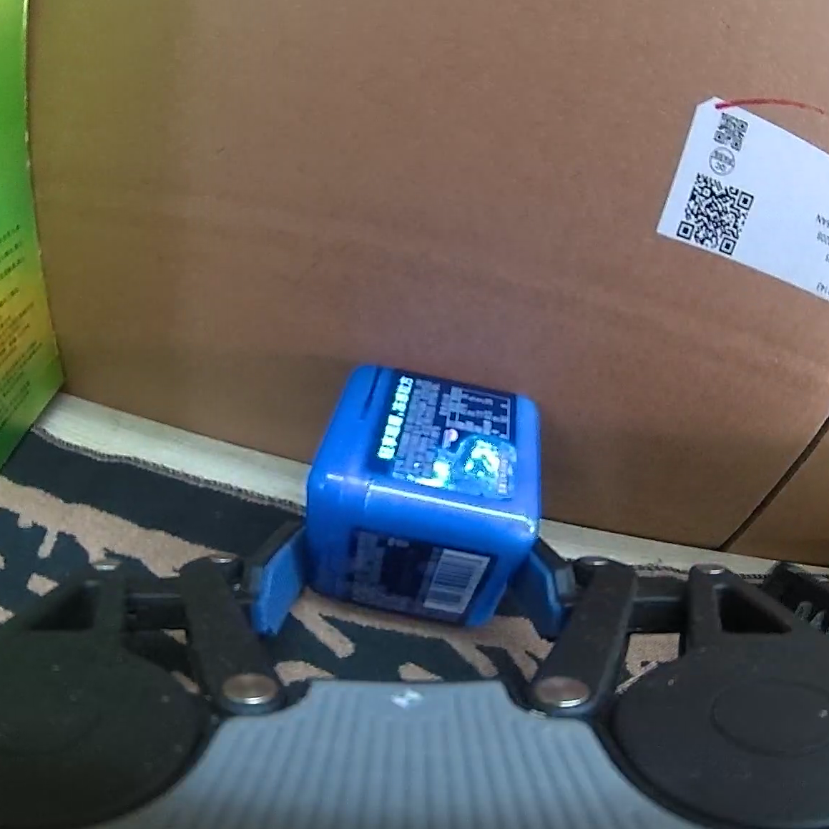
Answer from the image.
<question>Would the blue cube at pixel 424,492 make it through a 10 cm-wide passage? True or false?</question>
<answer>true</answer>
<question>How far does the camera sit from the big cardboard box at pixel 403,194?</question>
<answer>approximately 12.5 cm</answer>
<question>How far into the scene is the blue cube at pixel 424,492, counting from the camera?</question>
<answer>approximately 11.8 cm</answer>
